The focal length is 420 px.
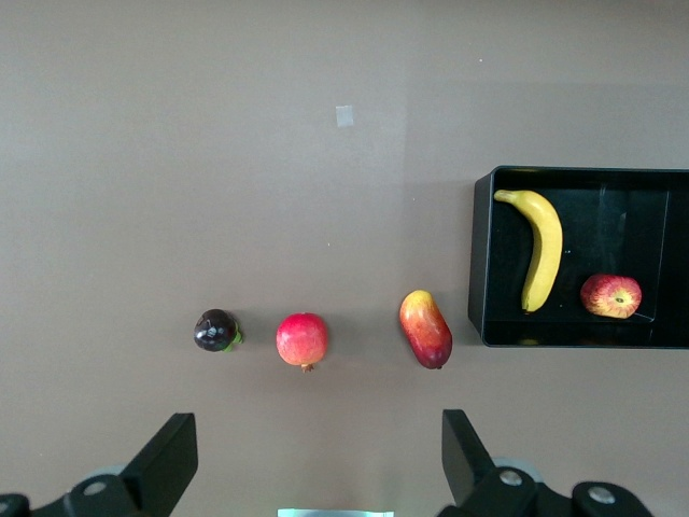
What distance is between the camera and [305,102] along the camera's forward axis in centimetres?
61.4

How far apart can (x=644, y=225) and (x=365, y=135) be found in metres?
0.45

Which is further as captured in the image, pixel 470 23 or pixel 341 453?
pixel 341 453

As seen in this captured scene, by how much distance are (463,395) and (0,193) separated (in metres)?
0.78

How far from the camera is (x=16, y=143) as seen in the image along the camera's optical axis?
0.62 meters

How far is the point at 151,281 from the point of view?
2.122 ft

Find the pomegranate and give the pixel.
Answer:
(303, 339)

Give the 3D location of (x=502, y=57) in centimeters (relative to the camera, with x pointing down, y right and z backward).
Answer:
(-30.2, 22.7, -60.8)

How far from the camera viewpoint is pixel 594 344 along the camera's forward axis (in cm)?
57.3

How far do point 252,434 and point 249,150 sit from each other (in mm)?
454

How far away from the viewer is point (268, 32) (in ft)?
1.97

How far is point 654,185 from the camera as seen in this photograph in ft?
2.03

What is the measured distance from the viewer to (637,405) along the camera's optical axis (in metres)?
0.68

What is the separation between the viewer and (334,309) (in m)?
0.66

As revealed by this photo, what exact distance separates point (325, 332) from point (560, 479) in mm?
476

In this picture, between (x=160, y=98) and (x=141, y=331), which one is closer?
(x=160, y=98)

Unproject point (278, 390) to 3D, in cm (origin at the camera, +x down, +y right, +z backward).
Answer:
(20.5, -11.2, -67.2)
